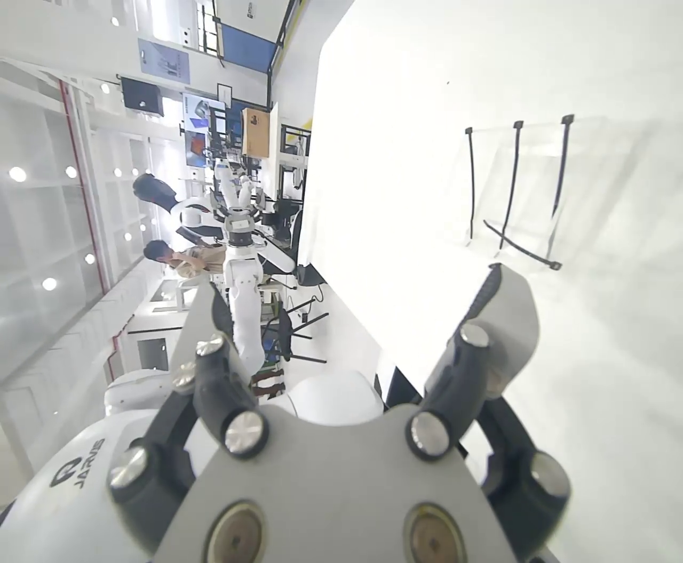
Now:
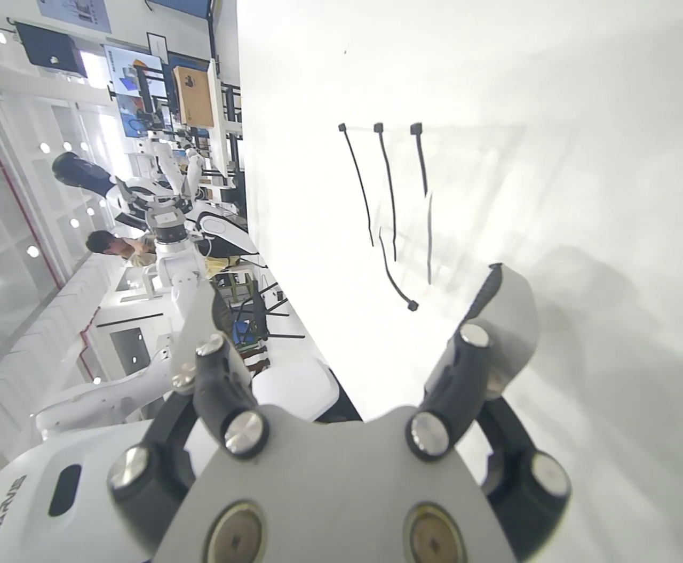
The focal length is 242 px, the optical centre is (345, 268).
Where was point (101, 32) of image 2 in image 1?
[182, 83]
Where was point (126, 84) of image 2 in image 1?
[195, 123]
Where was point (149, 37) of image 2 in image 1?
[218, 87]
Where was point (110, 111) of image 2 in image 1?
[175, 145]
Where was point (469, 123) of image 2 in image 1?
[595, 126]
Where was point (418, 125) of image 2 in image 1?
[570, 116]
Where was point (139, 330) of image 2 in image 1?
[164, 340]
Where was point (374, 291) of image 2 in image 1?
[470, 281]
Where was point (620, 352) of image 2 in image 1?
out of view
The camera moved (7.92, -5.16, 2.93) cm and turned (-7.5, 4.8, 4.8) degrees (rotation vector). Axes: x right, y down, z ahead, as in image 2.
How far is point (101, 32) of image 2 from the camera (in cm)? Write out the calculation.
Match in image 1: (182, 83)
Lens distortion: too large to triangulate
Depth by eye ≈ 332.5 cm
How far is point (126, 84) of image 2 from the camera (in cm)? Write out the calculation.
Match in image 1: (195, 123)
Lens distortion: too large to triangulate
Depth by eye ≈ 352.0 cm
